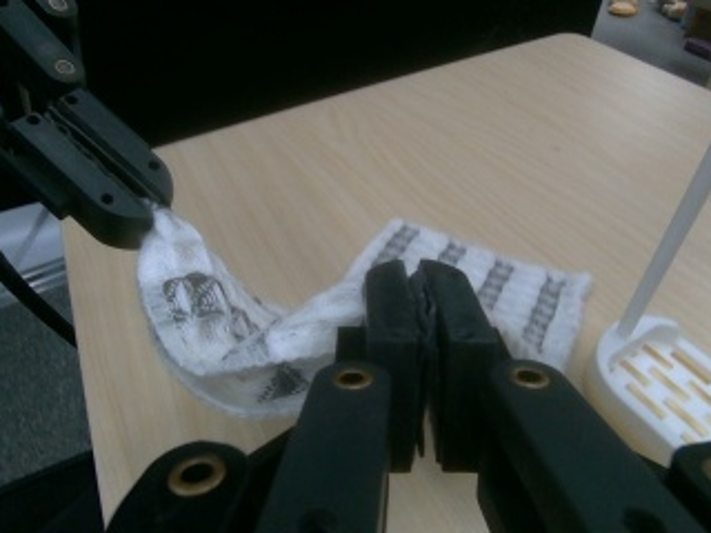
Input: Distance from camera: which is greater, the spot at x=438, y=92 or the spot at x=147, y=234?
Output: The spot at x=438, y=92.
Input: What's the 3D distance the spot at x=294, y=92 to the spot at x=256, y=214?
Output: Approx. 77cm.
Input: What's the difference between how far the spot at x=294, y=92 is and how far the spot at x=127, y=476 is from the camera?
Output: Approx. 81cm.
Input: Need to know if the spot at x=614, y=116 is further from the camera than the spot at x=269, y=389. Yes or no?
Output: Yes.
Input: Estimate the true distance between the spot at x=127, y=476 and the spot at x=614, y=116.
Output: Approx. 48cm.
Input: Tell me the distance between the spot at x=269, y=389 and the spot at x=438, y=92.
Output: Approx. 44cm.
